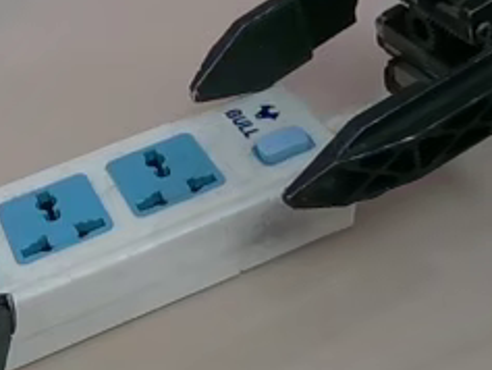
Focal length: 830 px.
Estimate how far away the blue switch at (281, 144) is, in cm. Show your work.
True size ≈ 2.0 cm
Opposite edges: (256, 155), (308, 133)
Size in the image = √((308 - 256)² + (155 - 133)²) = 56 px
Distance = focal length · true size / size in the image = 830 · 2.0 / 56 = 29.6 cm
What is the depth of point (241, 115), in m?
0.312
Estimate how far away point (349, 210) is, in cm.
30.1
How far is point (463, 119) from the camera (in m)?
0.258
